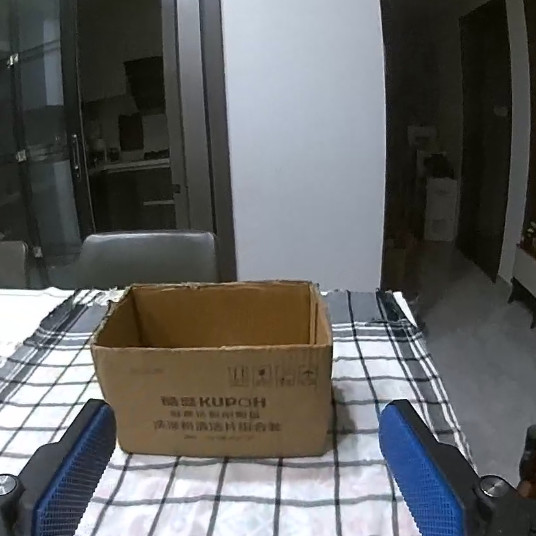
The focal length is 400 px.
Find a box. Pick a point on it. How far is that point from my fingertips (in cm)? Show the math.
Where the fingertips would meet: at (251, 402), depth: about 12.9 cm
Box: at (203, 370), depth: about 36.6 cm
Forward = object depth - fingertip depth = 36.6 - 12.9 = 23.7 cm
Right of the fingertips: about -4.2 cm
Down from the fingertips: about 3.7 cm
Distance = sqrt(forward^2 + right^2 + down^2) = sqrt(23.7^2 + (-4.2)^2 + 3.7^2) = 24.4 cm
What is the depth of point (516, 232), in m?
2.200
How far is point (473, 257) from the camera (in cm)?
296.7
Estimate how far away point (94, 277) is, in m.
0.933
